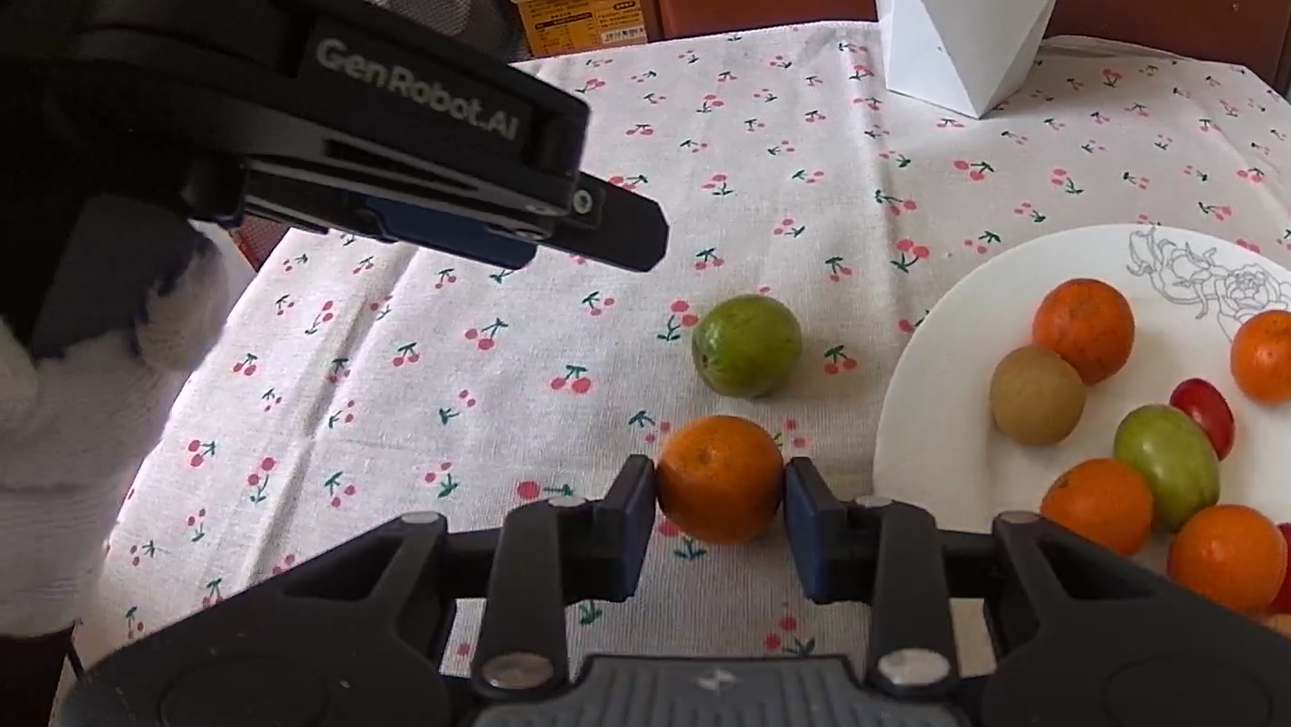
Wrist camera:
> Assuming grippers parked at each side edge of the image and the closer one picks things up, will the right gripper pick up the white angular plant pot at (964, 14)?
yes
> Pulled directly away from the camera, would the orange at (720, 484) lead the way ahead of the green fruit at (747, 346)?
no
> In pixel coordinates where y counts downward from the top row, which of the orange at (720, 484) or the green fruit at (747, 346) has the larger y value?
the orange
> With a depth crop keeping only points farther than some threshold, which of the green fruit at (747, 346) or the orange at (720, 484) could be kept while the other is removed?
the green fruit
